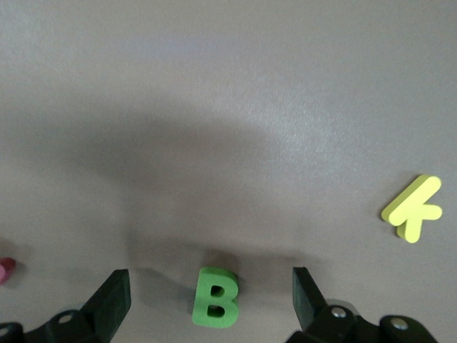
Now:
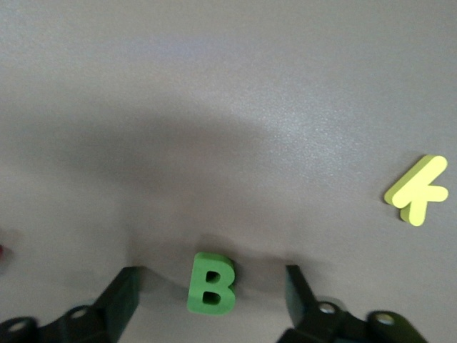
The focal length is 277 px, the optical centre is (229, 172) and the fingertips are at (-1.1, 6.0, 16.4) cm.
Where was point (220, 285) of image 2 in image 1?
[224, 299]
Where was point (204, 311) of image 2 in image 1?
[209, 323]
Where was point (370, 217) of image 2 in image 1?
[368, 234]
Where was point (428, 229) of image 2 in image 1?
[423, 245]
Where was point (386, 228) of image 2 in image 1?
[383, 244]
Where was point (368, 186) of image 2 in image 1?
[366, 203]
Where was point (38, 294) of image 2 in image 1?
[45, 301]
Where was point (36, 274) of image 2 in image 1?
[43, 281]
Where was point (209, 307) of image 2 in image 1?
[214, 320]
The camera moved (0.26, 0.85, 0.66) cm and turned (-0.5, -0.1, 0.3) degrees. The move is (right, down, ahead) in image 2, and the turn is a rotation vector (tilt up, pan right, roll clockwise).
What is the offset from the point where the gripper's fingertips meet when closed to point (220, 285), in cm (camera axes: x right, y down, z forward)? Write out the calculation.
Same point in image 1: (224, 299)
Lens distortion: small
With the camera's turn undone = (224, 299) rotated by (0.5, 0.1, -0.3) degrees = (225, 296)
Disparity in y = 296 - 285 = 11 px
Pixels from centre = 296 - 172 = 124 px
Depth = (focal length * move down - pixels from centre * move ahead) / disparity = (277 * 0.85 - 124 * 0.66) / 11 = (235.45 - 81.84) / 11 = 153.61 / 11 = 14.0 cm
Right of the camera = (x - centre x) * depth / focal length = (220 - 229) * 14.0 / 277 = -0.5 cm
Down from the camera = (y - centre y) * depth / focal length = (285 - 172) * 14.0 / 277 = 5.7 cm
From the fingertips = (right, down, depth) - fingertips = (-0.5, 5.7, 14.0) - (-1.1, 6.0, 16.4) = (0.6, -0.3, -2.4) cm
If I closed now, would that point be between the fingertips? yes
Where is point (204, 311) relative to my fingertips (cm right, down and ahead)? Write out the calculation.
Same point in image 1: (209, 323)
Lens distortion: small
With the camera's turn undone = (209, 323) rotated by (0.5, 0.1, -0.3) degrees = (210, 320)
Disparity in y = 320 - 311 = 9 px, too small to triangulate
Estimated depth ~ 14.4 cm
Right of the camera = (x - centre x) * depth / focal length = (204 - 229) * 14.4 / 277 = -1.3 cm
Down from the camera = (y - centre y) * depth / focal length = (311 - 172) * 14.4 / 277 = 7.2 cm
From the fingertips = (right, down, depth) - fingertips = (-1.3, 7.2, 14.4) - (-1.1, 6.0, 16.4) = (-0.2, 1.2, -2.0) cm
If I closed now, would that point be between the fingertips? maybe
